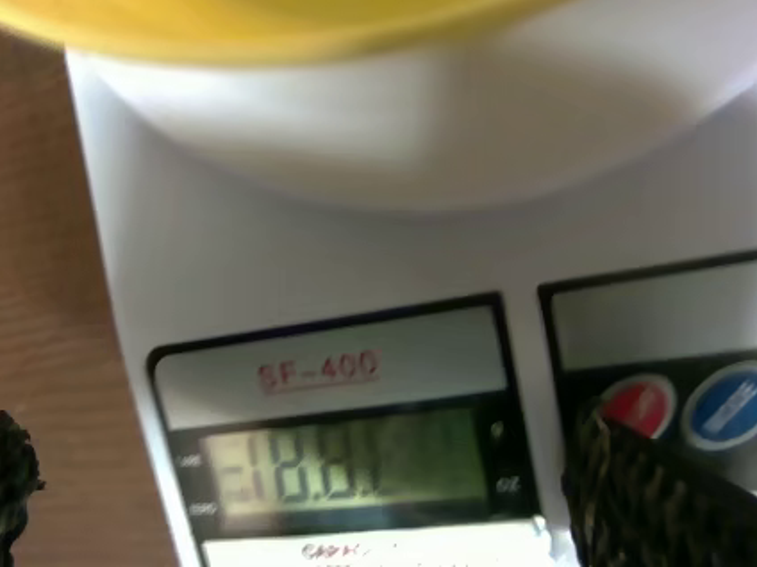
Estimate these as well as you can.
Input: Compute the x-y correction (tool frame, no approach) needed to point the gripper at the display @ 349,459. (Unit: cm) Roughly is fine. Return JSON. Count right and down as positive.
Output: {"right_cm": 1, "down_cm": 1}
